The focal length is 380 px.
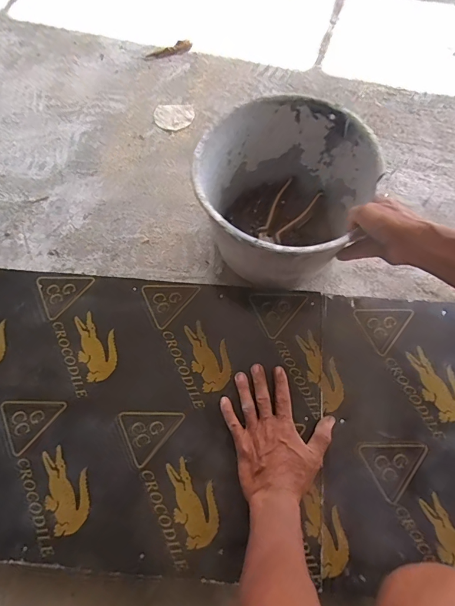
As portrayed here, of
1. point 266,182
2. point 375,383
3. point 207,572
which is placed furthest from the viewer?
point 266,182

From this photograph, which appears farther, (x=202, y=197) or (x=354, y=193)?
(x=354, y=193)

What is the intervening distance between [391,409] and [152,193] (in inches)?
22.49

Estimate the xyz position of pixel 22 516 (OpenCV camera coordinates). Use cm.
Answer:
(-26.8, 27.9, 50.1)

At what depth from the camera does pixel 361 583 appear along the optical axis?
0.476 metres

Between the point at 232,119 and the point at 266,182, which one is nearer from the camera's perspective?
the point at 232,119

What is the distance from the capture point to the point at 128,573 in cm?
47.8

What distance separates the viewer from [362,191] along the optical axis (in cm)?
63.5

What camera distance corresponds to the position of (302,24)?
103.7cm

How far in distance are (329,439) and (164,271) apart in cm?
39.3

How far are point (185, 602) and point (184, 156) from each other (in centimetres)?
75.8

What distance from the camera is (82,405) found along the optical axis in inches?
21.69

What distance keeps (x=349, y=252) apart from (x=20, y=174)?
66.3cm

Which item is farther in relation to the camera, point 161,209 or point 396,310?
point 161,209

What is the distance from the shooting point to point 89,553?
0.485 metres

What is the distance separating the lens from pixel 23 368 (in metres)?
0.570

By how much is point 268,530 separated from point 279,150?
57.9 centimetres

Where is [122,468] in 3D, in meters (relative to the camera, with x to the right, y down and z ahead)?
(-0.143, 0.226, 0.525)

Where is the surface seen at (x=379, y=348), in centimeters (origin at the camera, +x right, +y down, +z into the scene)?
(23.0, 6.8, 58.1)

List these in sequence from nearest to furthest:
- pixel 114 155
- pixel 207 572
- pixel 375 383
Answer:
pixel 207 572, pixel 375 383, pixel 114 155

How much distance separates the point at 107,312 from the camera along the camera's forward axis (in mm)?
598

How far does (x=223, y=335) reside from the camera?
0.586 m

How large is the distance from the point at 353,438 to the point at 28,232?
67.1cm
